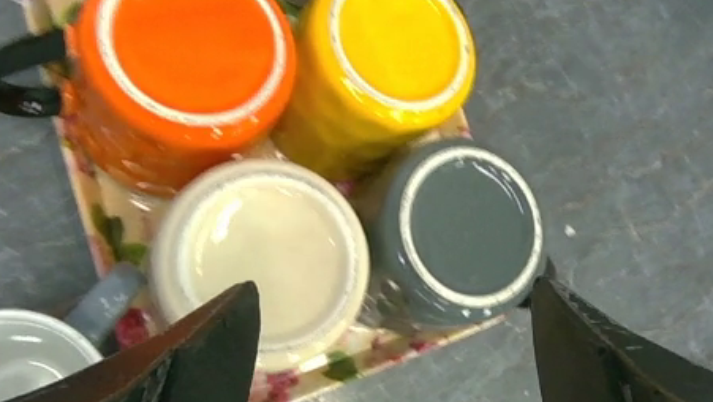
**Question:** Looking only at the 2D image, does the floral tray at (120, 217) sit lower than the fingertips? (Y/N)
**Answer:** N.

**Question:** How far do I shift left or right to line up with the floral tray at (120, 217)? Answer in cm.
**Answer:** The off-center distance of the floral tray at (120, 217) from the gripper centerline is 13.3 centimetres to the left.

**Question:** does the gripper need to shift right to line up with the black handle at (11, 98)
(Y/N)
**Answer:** N

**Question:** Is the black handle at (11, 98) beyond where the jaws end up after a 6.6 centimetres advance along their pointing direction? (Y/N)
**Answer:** Y

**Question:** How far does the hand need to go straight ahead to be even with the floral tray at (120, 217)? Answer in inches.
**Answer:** The remaining forward travel before the fingers are even with the floral tray at (120, 217) is 4.2 inches.

